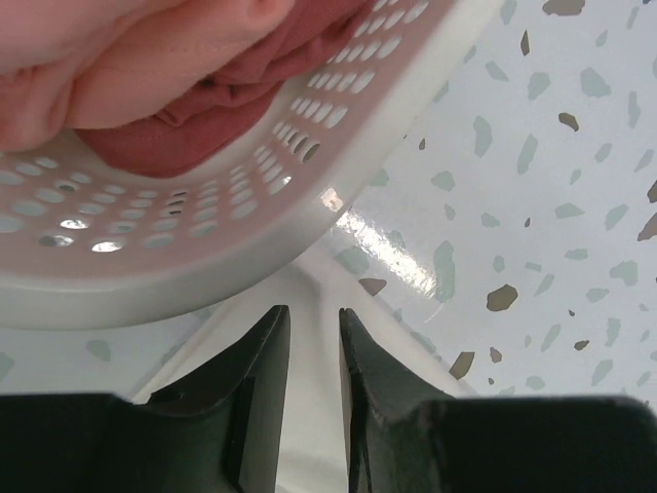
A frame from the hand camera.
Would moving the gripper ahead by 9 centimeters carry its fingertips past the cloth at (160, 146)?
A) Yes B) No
A) Yes
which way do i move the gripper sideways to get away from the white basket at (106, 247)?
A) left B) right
B) right
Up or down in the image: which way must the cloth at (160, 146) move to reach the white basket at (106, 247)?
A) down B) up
A) down
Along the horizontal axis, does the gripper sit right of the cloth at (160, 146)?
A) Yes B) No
A) Yes
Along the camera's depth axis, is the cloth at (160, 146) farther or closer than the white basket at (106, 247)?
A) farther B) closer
A) farther
